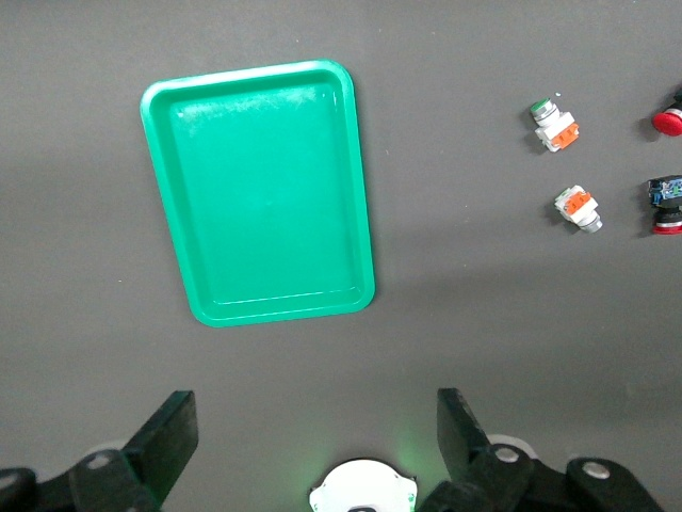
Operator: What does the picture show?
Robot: A robot gripper's view of a grey surface with an empty green tray on the left and several small button or switch components on the right.
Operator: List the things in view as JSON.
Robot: ["green tray", "white and orange component with a green end", "white and orange component with a grey end", "two red and black push buttons", "black gripper fingers", "white rounded object at the bottom edge", "grey surface"]
Operator: Which is nearer to us in this shot, the spot at pixel (x=579, y=101) or the spot at pixel (x=137, y=357)?
Robot: The spot at pixel (x=579, y=101).
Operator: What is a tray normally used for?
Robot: It is used for holding or carrying items.
